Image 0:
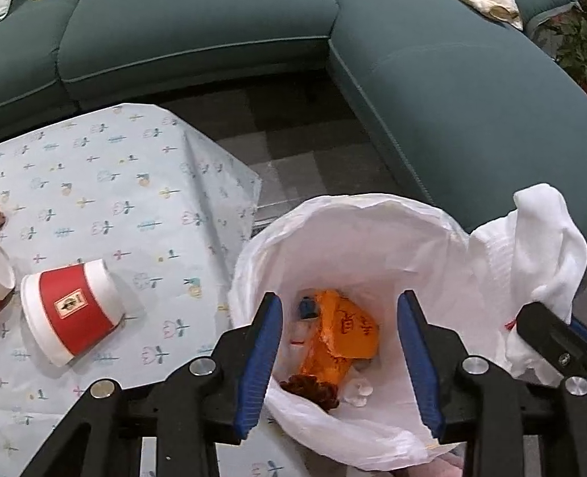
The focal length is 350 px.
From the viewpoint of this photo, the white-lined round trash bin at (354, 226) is 359 millimeters away.
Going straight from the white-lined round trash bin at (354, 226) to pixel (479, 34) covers 736 millimeters.
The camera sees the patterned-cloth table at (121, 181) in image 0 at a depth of 346 millimeters.
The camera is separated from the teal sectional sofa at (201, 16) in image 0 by 657 millimeters.
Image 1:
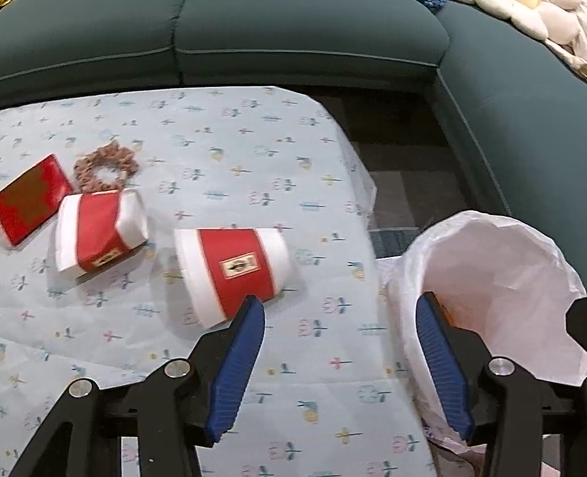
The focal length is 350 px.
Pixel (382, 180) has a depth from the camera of 976 millimeters.
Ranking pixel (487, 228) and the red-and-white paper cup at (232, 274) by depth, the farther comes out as pixel (487, 228).
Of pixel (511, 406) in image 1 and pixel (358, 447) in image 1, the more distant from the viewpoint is pixel (358, 447) in image 1.
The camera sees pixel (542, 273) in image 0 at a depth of 128 millimeters.
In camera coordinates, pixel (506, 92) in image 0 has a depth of 599 millimeters.
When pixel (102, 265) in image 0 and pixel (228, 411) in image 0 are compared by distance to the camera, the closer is pixel (228, 411) in image 0.
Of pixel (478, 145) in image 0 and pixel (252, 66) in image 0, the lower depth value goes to pixel (478, 145) in image 0.
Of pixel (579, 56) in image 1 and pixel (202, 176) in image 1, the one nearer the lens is pixel (202, 176) in image 1.
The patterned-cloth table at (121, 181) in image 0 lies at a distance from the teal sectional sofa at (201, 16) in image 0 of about 535 millimeters.
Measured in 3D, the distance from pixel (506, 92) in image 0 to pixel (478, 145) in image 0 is 219 millimeters.
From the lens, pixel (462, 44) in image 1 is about 741 millimeters away.
